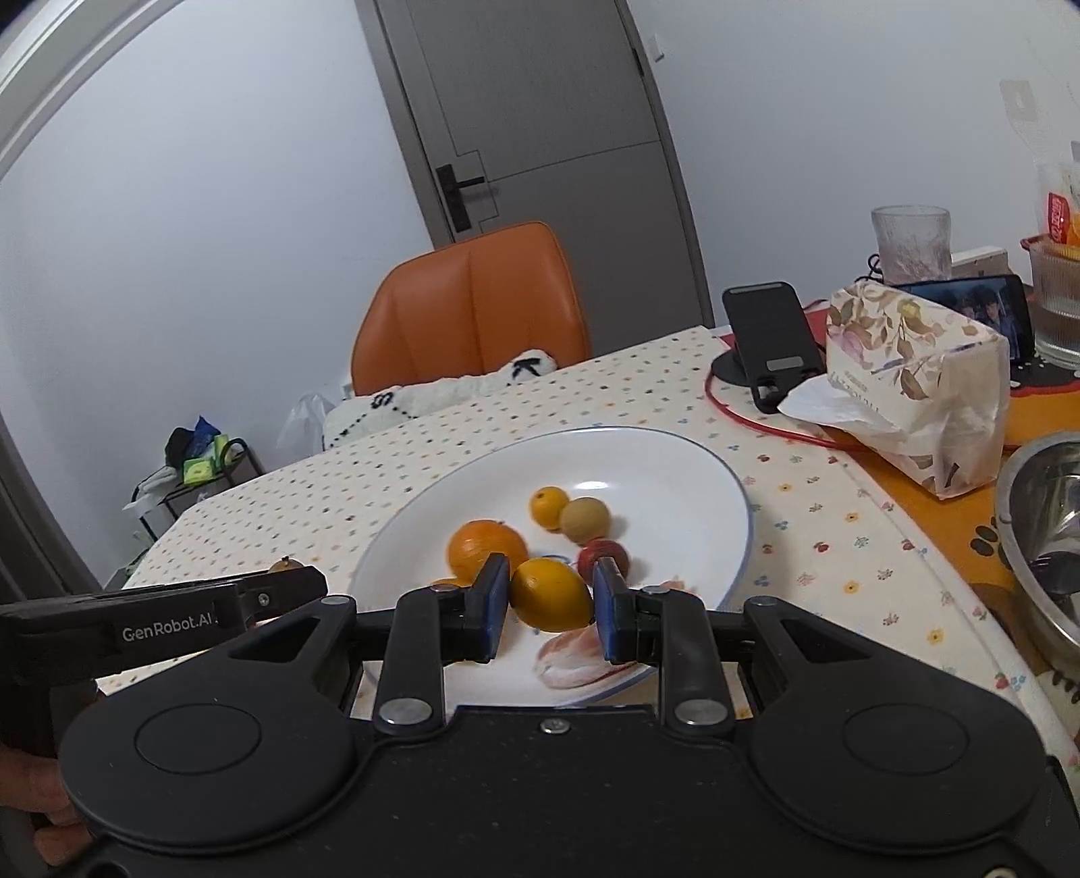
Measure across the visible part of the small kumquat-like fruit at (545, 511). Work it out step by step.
Actual size ≈ 2.5 cm
Opposite edges: (540, 527), (554, 486)
Size in pixels = sqrt((554 - 540)^2 + (527 - 486)^2) = 43 px
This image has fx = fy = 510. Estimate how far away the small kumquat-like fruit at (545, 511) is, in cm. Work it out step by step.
Depth = focal length * actual size / size in pixels = 510 * 2.5 / 43 = 29.7 cm
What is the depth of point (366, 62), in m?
1.25
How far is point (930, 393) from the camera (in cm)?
20.1
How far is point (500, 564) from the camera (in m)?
0.12
